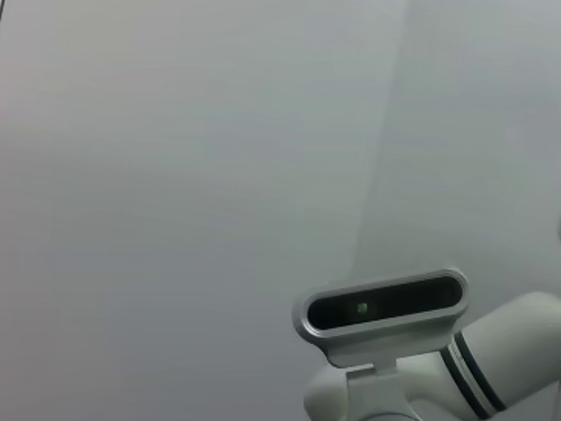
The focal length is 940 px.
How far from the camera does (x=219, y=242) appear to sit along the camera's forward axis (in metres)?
0.873

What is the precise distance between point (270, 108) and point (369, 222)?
15.8 cm

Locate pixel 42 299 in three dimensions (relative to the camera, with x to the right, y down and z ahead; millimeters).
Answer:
(-218, 82, 864)

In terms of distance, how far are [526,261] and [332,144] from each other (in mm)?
251

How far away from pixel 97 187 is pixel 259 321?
19.5 cm

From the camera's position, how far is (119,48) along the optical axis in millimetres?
878

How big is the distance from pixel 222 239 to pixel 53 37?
0.243 meters

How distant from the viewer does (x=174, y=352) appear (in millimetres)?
866

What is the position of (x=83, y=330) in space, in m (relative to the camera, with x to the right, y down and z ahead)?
(-0.180, 0.111, 0.865)

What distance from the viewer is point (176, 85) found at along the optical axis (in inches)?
34.61

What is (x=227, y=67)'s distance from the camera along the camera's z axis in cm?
88.2

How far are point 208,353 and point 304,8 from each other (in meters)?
0.336

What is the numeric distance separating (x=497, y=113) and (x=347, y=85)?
0.182 meters

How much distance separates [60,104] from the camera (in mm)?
873

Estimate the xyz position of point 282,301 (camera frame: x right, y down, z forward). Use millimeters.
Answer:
(2, 85, 873)

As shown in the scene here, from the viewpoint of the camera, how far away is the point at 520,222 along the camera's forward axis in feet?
3.187

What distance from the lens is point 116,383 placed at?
863 millimetres

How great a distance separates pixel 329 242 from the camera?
0.879m
